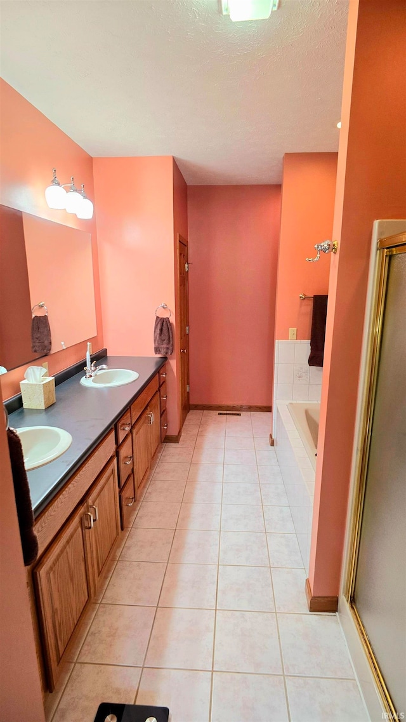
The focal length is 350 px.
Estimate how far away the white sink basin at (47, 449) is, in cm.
159.6
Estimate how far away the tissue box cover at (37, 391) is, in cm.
192.9
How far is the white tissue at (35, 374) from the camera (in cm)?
197.3
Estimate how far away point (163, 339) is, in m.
3.078
